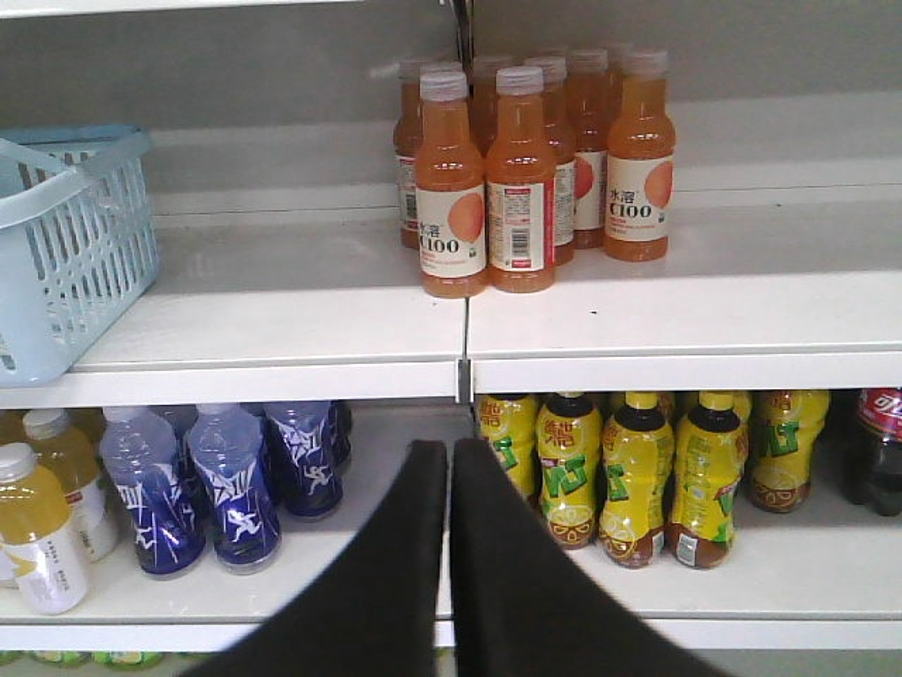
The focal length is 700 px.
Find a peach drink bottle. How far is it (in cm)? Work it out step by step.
Pixel: (522, 165)
Edges: (521, 66), (521, 292)
Size in pixels = 292 − 66 = 226 px
Physical size ≈ 19.8 cm
Distance = focal length × physical size ÷ size in pixels = 700 × 19.8 ÷ 226 = 61.3 cm
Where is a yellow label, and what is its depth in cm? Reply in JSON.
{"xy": [709, 461], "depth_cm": 66.5}
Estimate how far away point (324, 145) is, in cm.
83.2
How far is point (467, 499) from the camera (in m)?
0.095
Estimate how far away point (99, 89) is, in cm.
82.1
